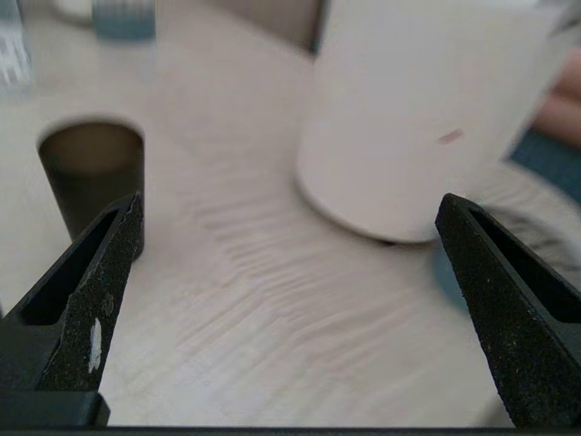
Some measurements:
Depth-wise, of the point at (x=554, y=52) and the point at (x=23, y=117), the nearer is the point at (x=554, y=52).
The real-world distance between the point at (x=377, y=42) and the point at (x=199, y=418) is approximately 11.8 inches.
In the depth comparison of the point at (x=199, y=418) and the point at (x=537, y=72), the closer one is the point at (x=199, y=418).
